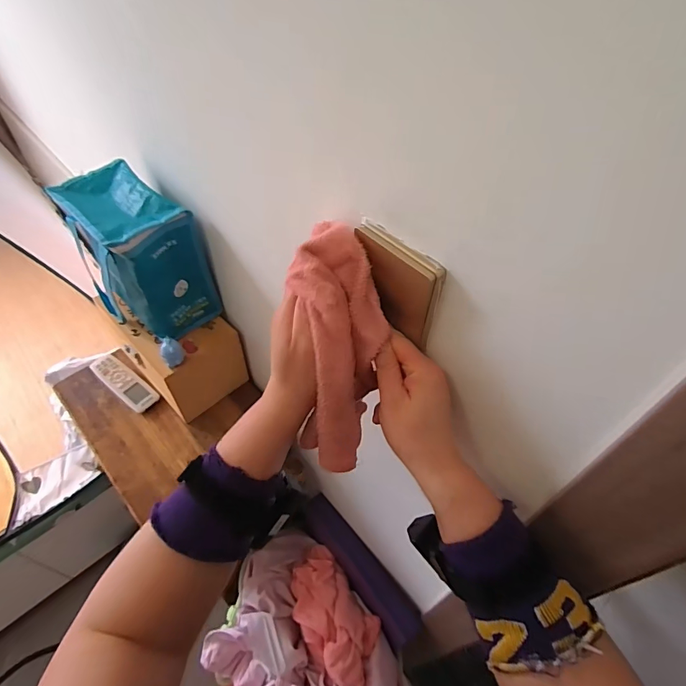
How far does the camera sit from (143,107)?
1410 mm

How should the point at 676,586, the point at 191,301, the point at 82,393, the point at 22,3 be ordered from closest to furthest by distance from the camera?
the point at 191,301 < the point at 82,393 < the point at 22,3 < the point at 676,586

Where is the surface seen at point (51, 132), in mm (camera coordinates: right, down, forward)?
(-915, -663, 1314)

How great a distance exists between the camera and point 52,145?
4.352 feet

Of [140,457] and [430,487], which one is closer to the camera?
[430,487]

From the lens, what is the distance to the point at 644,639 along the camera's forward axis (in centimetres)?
126.7

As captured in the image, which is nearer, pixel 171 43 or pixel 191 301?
pixel 191 301

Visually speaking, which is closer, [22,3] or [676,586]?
[22,3]

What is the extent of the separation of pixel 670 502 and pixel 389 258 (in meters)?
0.233

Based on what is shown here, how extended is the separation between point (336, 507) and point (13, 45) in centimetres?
154.6

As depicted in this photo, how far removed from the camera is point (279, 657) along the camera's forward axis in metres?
0.761

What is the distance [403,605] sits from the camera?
79.5 centimetres

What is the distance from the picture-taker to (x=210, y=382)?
760 millimetres

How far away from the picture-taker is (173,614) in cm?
32.4

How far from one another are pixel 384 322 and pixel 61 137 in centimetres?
149.5

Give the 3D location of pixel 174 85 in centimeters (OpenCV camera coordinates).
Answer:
(-55.7, -85.0, 138.6)

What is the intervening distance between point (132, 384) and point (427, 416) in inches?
27.14

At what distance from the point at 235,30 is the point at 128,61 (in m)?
0.365

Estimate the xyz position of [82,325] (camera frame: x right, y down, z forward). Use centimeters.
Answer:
(-87.6, -5.7, 140.3)

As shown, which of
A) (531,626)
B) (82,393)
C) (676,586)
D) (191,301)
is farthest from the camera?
(676,586)

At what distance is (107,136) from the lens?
4.573ft

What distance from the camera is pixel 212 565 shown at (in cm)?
35.5

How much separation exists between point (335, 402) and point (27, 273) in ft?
5.469
